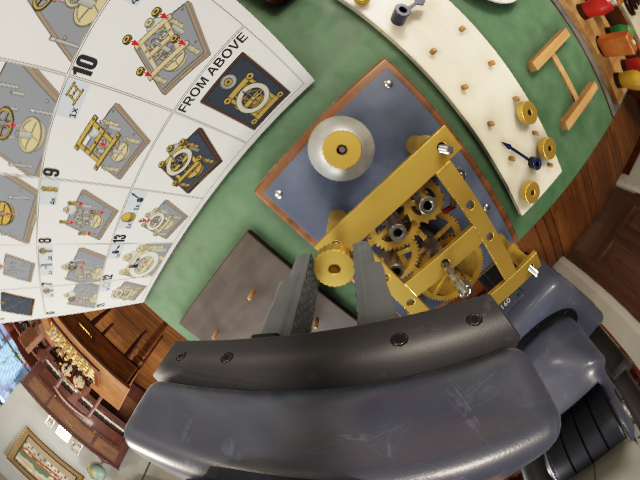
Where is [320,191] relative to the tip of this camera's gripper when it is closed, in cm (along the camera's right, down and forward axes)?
(-0.9, -5.8, 6.6)

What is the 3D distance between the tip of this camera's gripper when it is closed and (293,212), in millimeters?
93

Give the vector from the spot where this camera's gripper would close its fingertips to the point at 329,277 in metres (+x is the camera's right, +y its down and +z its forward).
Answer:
(-0.004, 0.009, -0.009)

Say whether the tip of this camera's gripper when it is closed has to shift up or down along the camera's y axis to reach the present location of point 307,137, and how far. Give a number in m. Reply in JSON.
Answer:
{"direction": "up", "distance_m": 0.106}

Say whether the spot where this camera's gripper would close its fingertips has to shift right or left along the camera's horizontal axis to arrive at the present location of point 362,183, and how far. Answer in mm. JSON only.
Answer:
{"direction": "right", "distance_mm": 29}

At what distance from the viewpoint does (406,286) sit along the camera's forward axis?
18.1cm

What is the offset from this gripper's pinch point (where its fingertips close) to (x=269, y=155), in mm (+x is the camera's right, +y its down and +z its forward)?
(-61, -99, 79)

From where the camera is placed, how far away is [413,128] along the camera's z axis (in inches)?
7.50

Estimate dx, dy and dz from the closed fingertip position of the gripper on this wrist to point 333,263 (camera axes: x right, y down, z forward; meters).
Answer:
(-0.002, 0.000, -0.013)

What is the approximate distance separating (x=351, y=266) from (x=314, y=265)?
0.022m

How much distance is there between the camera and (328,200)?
0.224 m

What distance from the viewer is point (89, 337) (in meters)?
0.676

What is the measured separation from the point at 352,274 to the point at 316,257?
0.078ft

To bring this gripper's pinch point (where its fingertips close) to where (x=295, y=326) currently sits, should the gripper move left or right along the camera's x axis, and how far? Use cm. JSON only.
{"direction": "left", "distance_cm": 2.0}

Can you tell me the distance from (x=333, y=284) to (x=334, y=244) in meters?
0.025

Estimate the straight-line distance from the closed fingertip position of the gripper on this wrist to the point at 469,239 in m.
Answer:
0.104

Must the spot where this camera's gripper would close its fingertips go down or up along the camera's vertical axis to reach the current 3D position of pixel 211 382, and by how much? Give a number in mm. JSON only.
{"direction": "down", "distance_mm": 27}

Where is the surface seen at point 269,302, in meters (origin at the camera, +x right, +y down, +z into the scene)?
(-0.064, 0.079, 0.296)

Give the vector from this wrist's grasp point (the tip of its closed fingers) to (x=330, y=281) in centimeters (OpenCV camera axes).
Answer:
(-0.3, 1.2, -0.8)

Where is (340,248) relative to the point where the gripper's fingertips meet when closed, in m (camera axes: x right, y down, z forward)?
(0.002, -0.009, -0.014)
